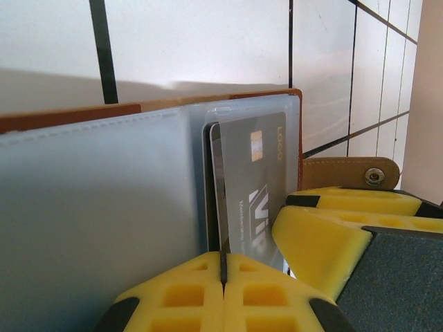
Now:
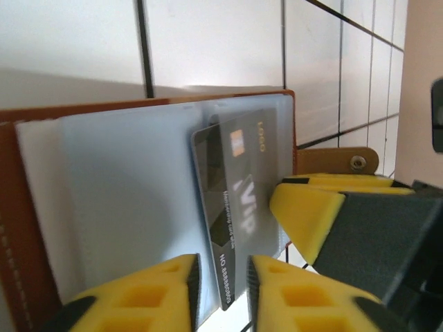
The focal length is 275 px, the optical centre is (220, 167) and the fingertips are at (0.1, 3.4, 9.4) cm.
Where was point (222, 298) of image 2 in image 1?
out of view
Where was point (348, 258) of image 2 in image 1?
[373, 312]
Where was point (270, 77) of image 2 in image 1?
[273, 72]
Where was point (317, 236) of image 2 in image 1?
[333, 283]
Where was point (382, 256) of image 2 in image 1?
[419, 315]
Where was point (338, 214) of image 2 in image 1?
[361, 256]
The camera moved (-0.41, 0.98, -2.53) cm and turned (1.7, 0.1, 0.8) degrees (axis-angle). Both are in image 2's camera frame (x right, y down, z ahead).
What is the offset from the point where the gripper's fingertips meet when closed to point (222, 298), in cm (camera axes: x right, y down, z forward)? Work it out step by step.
In image 1: out of view, so can't triangulate
Depth ≈ 12.2 cm
Right of the camera = (x − centre x) × depth / focal length = (222 − 220) × 12.2 / 275 = 0.1 cm
Down from the camera = (y − centre y) × depth / focal length = (298 − 167) × 12.2 / 275 = 5.8 cm
From the fingertips = (right, down, depth) − fingertips = (0.1, 5.8, 12.2) − (0.1, 3.4, 9.4) = (0.0, 2.4, 2.8) cm
Would closing now pinch that exact spot? no
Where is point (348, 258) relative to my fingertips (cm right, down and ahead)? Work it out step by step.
In image 1: (373, 312)
Lens distortion: small
Without the rotation = (373, 312) rotated by (-1.7, -0.1, -0.8) degrees = (377, 320)
Disparity in y = 320 − 258 = 62 px
Pixels from centre = 320 − 167 = 153 px
Depth = (focal length × move down − pixels from centre × move ahead) / disparity = (275 × 0.98 − 153 × (-2.53)) / 62 = (269.5 − (-387.09)) / 62 = 656.59 / 62 = 10.6 cm
Right of the camera = (x − centre x) × depth / focal length = (348 − 220) × 10.6 / 275 = 4.9 cm
Down from the camera = (y − centre y) × depth / focal length = (258 − 167) × 10.6 / 275 = 3.5 cm
From the fingertips = (right, down, depth) − fingertips = (4.9, 3.5, 10.6) − (0.1, 3.4, 9.4) = (4.8, 0.1, 1.2) cm
Would closing now pinch that exact spot? maybe
